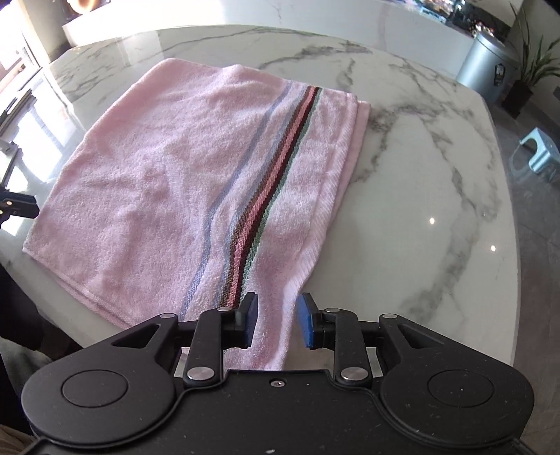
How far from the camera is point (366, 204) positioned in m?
0.20

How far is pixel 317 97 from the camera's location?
0.831 feet

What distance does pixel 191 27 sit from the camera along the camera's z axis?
0.34 m

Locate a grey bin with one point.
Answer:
[486,63]

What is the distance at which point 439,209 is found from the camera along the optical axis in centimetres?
20.3

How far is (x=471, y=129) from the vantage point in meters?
0.25

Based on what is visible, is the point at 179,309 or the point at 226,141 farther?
the point at 226,141

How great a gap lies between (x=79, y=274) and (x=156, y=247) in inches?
3.28

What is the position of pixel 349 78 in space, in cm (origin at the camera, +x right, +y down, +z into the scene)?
(8.8, -19.3, 27.2)

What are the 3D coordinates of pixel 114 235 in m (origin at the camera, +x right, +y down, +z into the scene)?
(-0.135, -0.001, 0.189)

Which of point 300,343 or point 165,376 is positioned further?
point 300,343

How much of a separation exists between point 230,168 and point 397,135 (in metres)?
0.17

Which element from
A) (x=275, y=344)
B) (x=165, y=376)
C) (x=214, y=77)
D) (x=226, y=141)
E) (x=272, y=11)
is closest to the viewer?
(x=165, y=376)

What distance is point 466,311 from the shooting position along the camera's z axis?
0.17m

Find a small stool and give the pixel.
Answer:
[539,150]

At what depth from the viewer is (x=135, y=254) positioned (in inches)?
7.20

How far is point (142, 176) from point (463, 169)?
322 millimetres

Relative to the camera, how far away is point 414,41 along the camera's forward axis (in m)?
0.91

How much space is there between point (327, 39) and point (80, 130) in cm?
37.5
